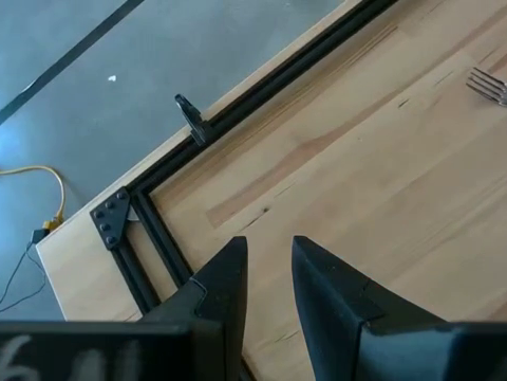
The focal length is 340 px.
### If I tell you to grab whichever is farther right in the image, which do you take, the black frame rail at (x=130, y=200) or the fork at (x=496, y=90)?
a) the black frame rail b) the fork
b) the fork

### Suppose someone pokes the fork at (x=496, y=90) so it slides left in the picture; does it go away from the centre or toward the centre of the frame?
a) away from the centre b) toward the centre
b) toward the centre

